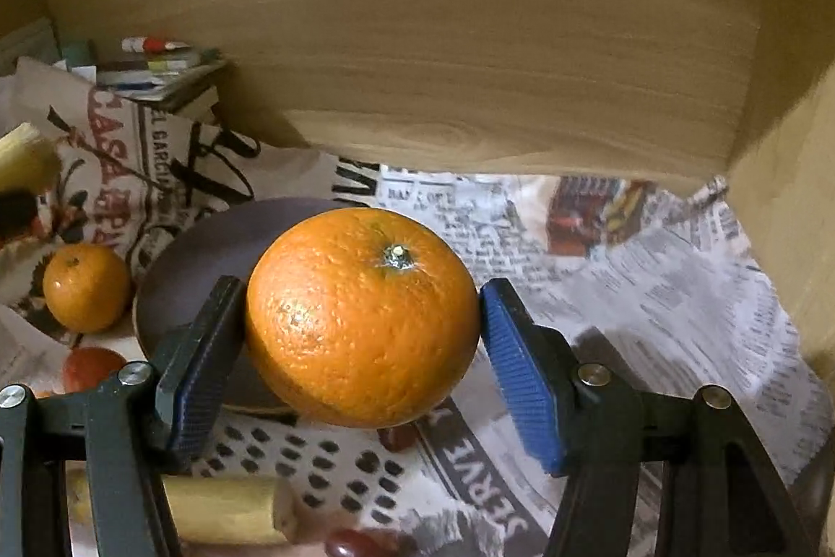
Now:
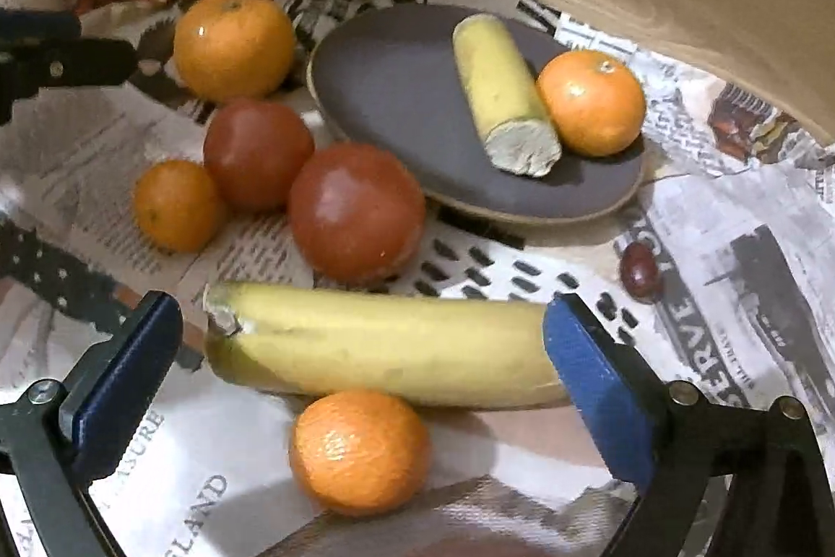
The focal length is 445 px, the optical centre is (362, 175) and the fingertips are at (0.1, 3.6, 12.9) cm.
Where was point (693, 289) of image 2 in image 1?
[477, 427]
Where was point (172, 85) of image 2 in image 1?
[53, 319]
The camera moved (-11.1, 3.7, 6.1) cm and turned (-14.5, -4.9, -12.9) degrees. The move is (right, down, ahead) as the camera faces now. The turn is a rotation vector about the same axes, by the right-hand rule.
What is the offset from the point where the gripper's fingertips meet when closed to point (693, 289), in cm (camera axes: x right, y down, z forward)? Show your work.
Match in image 1: (477, 427)
Lens distortion: too large to triangulate
Estimated depth ≈ 17.3 cm
Right of the camera ≈ 16.7 cm
Down from the camera ≈ 5.7 cm
Offset = (right, down, depth) − fingertips = (16.7, 5.7, 17.3) − (0.1, 3.6, 12.9) = (16.6, 2.1, 4.4) cm
Between the fingers? no
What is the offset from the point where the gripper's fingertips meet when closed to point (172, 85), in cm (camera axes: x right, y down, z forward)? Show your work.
Match in image 1: (53, 319)
Lens distortion: too large to triangulate
Estimated depth ≈ 24.0 cm
Right of the camera ≈ -11.1 cm
Down from the camera ≈ -5.3 cm
Offset = (right, down, depth) − fingertips = (-11.1, -5.3, 24.0) − (0.1, 3.6, 12.9) = (-11.2, -8.9, 11.1) cm
Between the fingers? no
